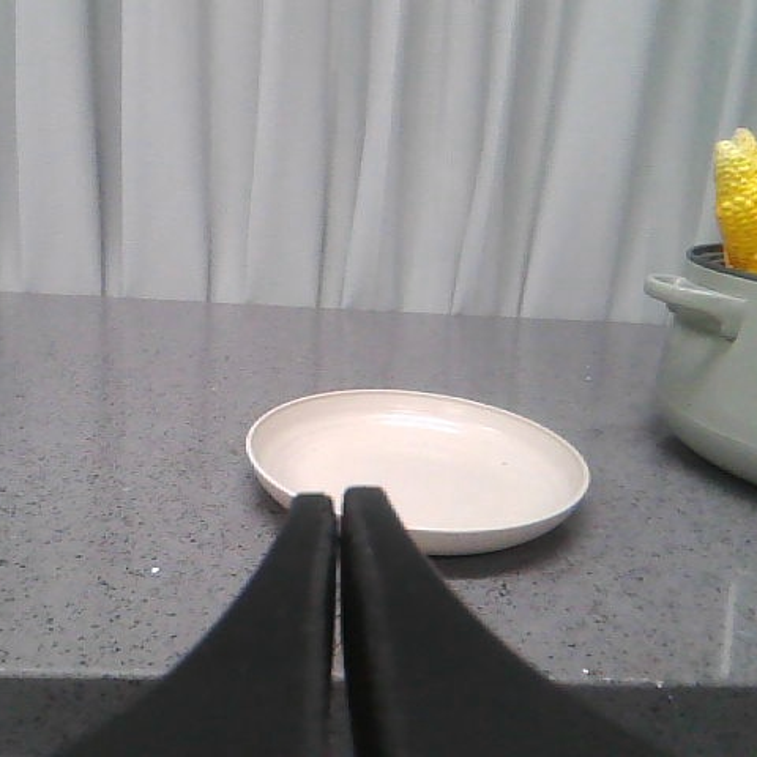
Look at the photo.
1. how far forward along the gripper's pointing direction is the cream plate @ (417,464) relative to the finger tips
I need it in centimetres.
31.9 centimetres
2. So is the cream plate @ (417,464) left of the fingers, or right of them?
Right
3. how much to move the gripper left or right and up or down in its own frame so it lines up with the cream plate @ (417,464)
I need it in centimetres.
Right by 5.3 centimetres, down by 17.6 centimetres
